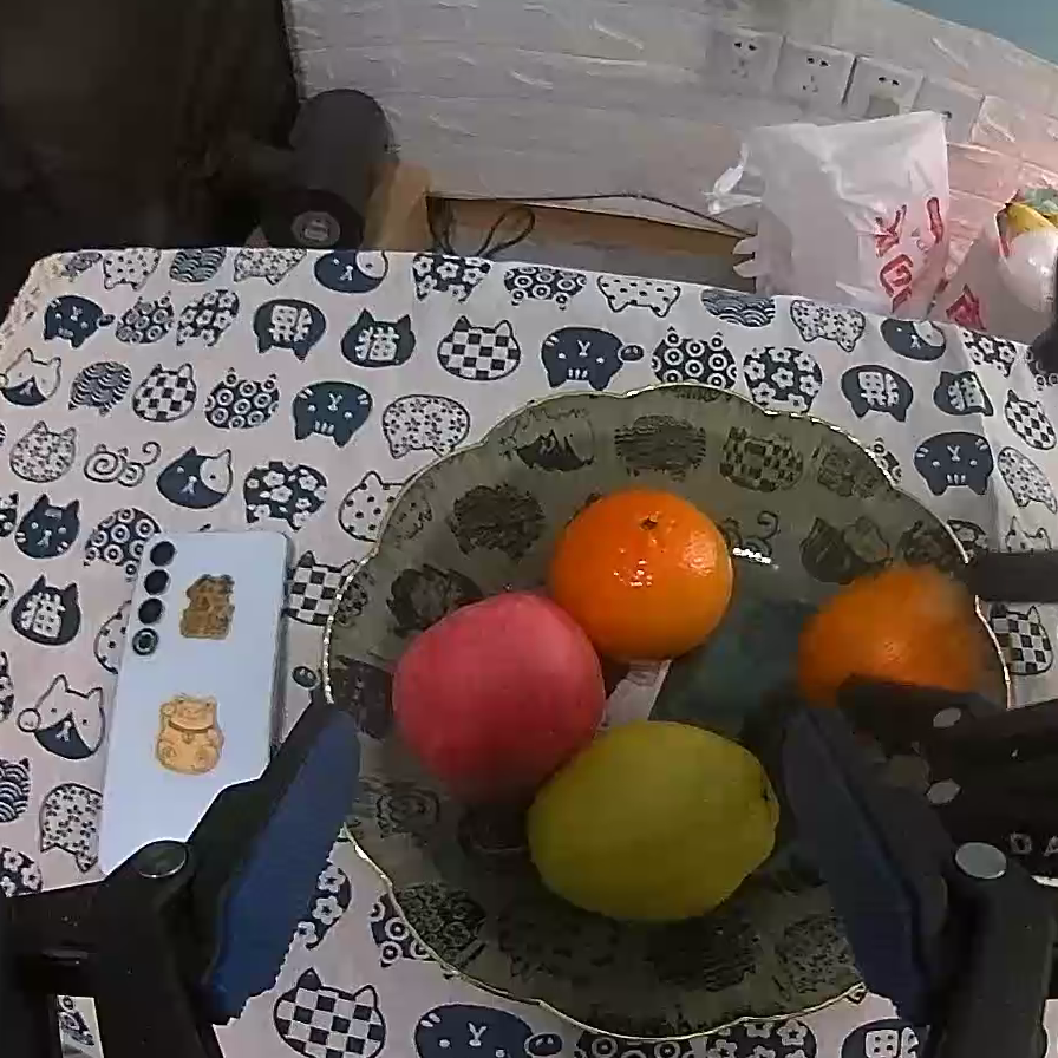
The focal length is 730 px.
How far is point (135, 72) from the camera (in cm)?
47.1
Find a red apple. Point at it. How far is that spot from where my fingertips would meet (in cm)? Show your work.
Where the fingertips would meet: pixel (565, 712), depth ≈ 13.1 cm
Red apple: pixel (502, 687), depth ≈ 22.0 cm
Forward = object depth − fingertip depth = 22.0 − 13.1 = 8.9 cm
Right of the fingertips ≈ -2.0 cm
Down from the fingertips ≈ 1.6 cm
Straight-line distance = √(forward² + right² + down²) = √(8.9² + (-2.0)² + 1.6²) = 9.3 cm
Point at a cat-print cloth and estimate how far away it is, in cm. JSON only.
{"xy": [227, 389], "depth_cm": 34.3}
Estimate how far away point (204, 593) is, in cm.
29.0
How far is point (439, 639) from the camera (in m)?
0.223
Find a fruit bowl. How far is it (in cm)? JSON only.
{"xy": [804, 507], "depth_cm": 32.2}
